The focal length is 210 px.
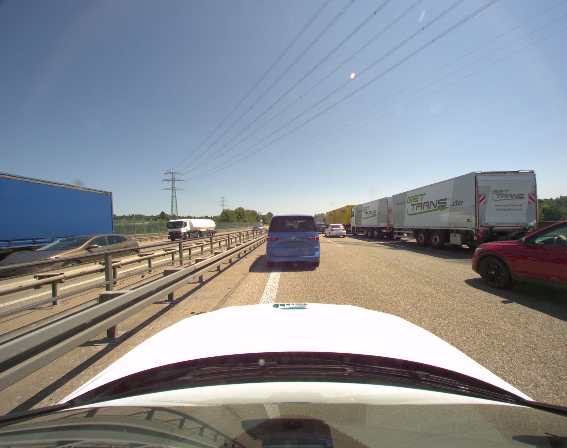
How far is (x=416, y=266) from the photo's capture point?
7326mm

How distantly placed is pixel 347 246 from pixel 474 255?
8.73m

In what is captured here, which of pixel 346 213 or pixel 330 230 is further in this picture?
pixel 346 213

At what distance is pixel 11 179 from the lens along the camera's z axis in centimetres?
830

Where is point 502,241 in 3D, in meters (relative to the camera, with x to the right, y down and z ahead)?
(4.86, 0.41, 4.80)

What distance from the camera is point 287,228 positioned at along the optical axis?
7.14 m

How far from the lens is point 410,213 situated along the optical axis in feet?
46.4

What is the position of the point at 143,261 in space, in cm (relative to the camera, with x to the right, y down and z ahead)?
(-468, 122, 689)

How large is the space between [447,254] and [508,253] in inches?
239

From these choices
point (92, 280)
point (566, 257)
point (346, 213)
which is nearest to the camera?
point (566, 257)

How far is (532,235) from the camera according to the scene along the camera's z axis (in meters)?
4.21

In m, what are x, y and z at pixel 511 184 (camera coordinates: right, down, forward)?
(9.77, -1.65, 9.23)

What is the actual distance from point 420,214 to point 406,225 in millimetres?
1781

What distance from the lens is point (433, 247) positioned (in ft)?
39.0

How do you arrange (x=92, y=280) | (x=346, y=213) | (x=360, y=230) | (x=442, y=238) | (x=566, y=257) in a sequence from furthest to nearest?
(x=346, y=213) → (x=360, y=230) → (x=442, y=238) → (x=92, y=280) → (x=566, y=257)

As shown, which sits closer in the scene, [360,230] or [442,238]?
[442,238]

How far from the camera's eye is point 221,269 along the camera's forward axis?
22.2ft

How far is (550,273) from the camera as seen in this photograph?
3773 millimetres

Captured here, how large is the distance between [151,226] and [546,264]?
1685 inches

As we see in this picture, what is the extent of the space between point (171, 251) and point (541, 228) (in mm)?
9799

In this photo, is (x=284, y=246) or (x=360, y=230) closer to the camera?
(x=284, y=246)

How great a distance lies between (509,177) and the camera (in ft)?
30.3

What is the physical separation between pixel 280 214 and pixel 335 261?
9.73 feet
